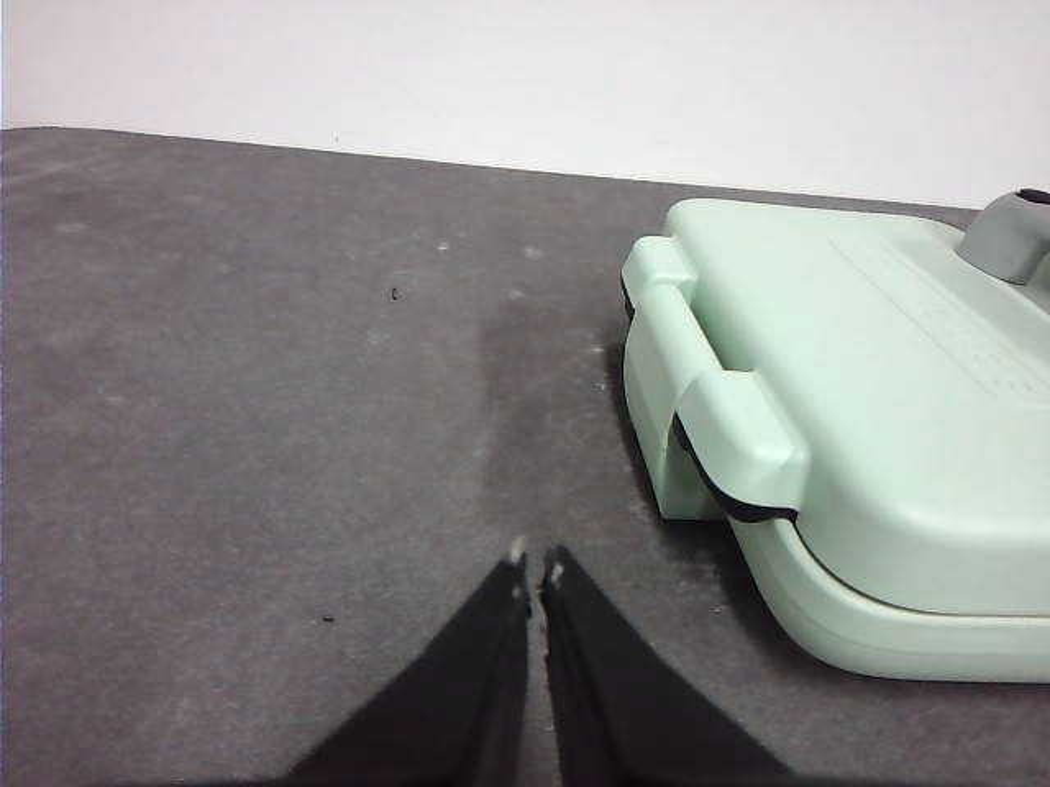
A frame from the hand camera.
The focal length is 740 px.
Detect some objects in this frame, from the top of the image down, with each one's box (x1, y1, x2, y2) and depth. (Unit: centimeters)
gray plastic object: [958, 189, 1050, 284]; 32.8 cm
light green plastic case: [622, 200, 1050, 682]; 23.8 cm

